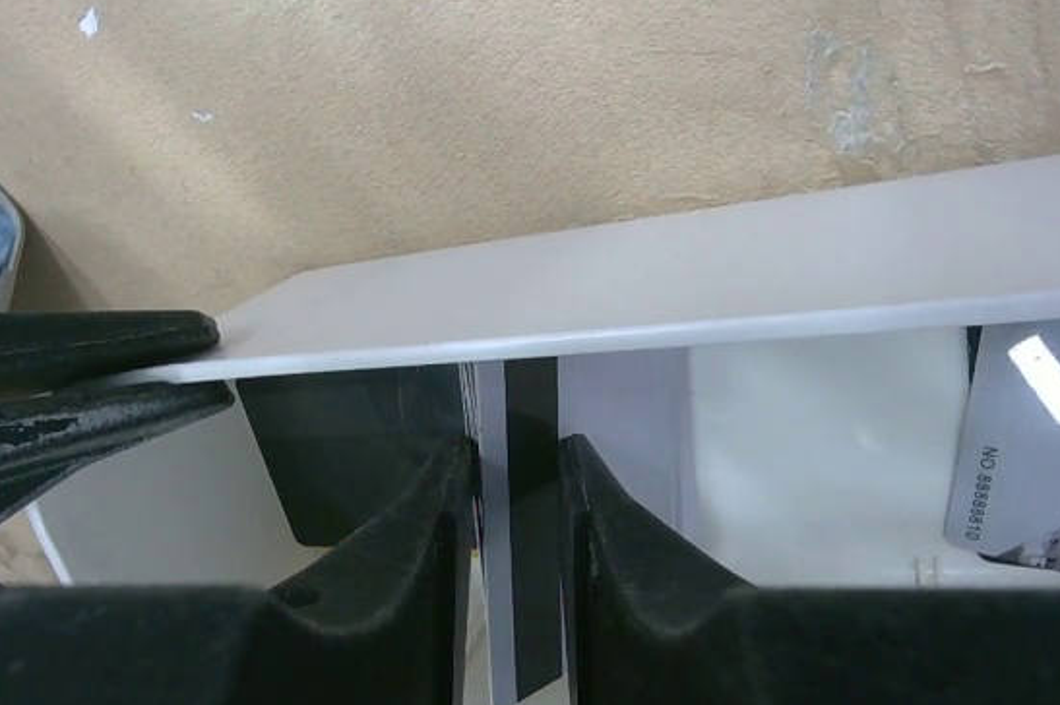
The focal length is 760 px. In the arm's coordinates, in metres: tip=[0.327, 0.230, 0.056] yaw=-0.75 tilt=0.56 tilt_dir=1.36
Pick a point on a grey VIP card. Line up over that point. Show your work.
Grey VIP card: pixel (1041, 477)
Going straight down, the gripper lands at: (525, 433)
Offset right in the image: about 0.104 m
Offset up in the image: about -0.010 m
Image right, in the arm's axes = (cos(yaw), sin(yaw)) = (cos(-0.75), sin(-0.75)) = (0.732, -0.682)
Image up, in the arm's axes = (-sin(yaw), cos(yaw)) = (0.682, 0.732)
Move = offset right * image right + offset up * image up = 0.104 * (0.732, -0.682) + (-0.010) * (0.682, 0.732) = (0.069, -0.078) m
Target = tip + move = (0.327, 0.230) + (0.069, -0.078) = (0.396, 0.152) m
Length of the move = sqrt(0.069^2 + (-0.078)^2) = 0.104 m
Already lined up (within 0.02 m)? 0.104 >= 0.02, so no
